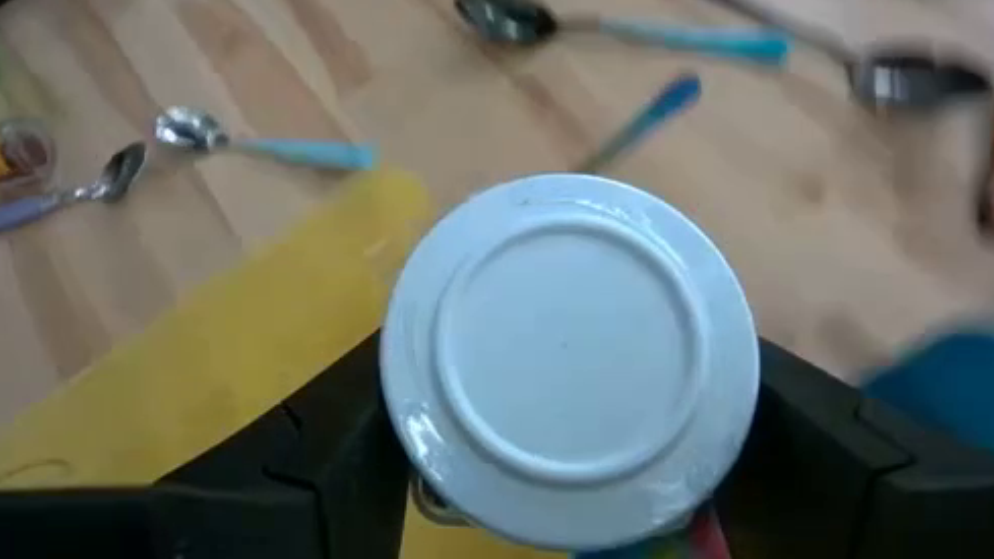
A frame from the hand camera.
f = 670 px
What gripper opening do I need for the white-lidded jar?
A) 2.1 centimetres
B) 1.0 centimetres
C) 4.4 centimetres
D) 0.5 centimetres
C) 4.4 centimetres
What's the distance to the white-lidded jar from the camera position?
A) 11.7 centimetres
B) 7.6 centimetres
B) 7.6 centimetres
